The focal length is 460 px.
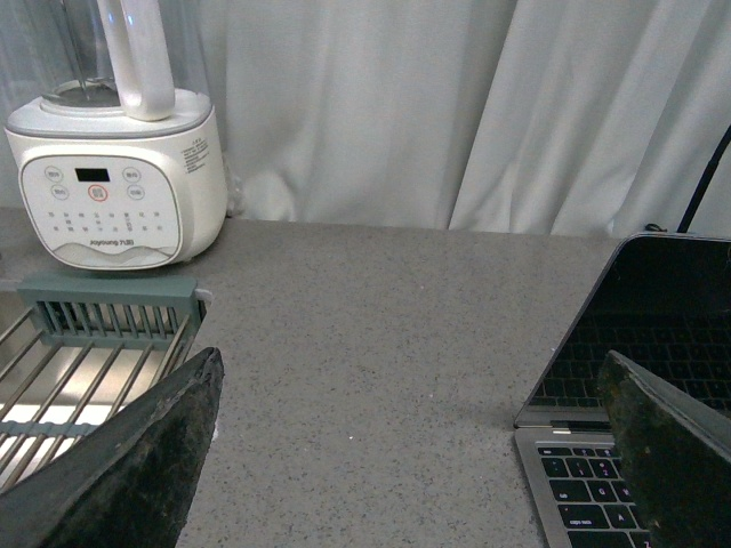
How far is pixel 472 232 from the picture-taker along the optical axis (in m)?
0.69

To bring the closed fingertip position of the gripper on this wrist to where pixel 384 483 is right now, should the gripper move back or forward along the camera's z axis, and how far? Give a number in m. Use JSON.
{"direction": "forward", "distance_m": 0.237}

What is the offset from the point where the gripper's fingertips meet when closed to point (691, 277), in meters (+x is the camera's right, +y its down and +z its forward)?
(0.164, -0.019, 0.139)

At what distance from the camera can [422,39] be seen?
0.54 meters

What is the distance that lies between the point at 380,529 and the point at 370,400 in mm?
115

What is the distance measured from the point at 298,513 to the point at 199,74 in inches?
20.04

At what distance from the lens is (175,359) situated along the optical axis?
0.51m

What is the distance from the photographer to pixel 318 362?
441mm

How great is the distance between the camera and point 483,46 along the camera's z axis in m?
0.55

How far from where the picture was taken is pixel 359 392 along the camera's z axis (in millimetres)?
412

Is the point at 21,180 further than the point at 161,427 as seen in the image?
Yes

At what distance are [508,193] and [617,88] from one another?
7.42 inches

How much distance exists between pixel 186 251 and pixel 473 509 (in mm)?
408

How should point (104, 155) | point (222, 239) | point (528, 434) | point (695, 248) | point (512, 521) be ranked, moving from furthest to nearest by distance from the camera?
point (222, 239) → point (104, 155) → point (528, 434) → point (512, 521) → point (695, 248)

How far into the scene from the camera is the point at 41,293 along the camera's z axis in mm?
517

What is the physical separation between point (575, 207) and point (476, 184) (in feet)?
0.50

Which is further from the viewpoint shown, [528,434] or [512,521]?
[528,434]

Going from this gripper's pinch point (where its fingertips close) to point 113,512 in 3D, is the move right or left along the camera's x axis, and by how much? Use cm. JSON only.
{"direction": "left", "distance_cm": 4.6}

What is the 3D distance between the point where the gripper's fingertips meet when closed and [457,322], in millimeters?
414

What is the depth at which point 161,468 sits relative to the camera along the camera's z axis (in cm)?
7.4

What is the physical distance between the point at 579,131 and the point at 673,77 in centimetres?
11.7

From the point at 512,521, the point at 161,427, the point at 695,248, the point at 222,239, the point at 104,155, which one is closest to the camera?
the point at 161,427

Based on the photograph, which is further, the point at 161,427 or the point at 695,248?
the point at 695,248

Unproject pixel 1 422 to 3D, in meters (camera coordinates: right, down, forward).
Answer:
(-0.371, 0.146, 0.460)

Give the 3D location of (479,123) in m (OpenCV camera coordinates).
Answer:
(0.152, -0.209, 0.609)

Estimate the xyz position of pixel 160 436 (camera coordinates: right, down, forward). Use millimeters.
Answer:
(-33, 25, 73)

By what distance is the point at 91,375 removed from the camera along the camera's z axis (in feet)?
1.71
